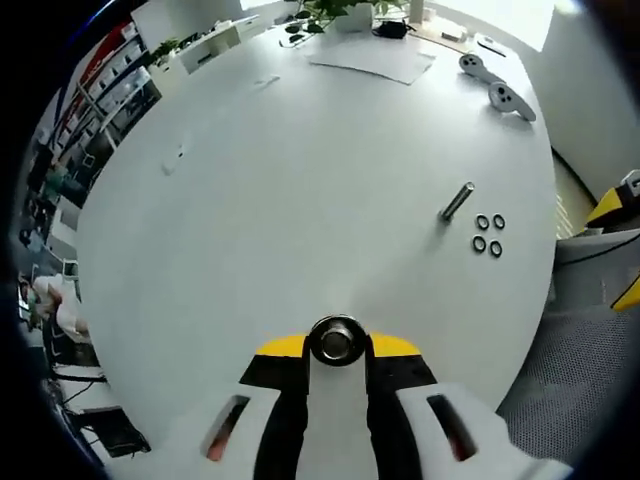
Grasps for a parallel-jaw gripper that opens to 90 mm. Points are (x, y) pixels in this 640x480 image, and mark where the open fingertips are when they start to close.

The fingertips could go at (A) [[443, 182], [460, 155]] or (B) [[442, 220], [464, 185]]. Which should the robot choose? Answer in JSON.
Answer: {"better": "B", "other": "misses"}

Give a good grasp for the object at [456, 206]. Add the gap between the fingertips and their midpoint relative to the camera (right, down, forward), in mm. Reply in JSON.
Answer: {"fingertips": [[441, 201], [468, 200]], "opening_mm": 31, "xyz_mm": [113, -40, 172]}

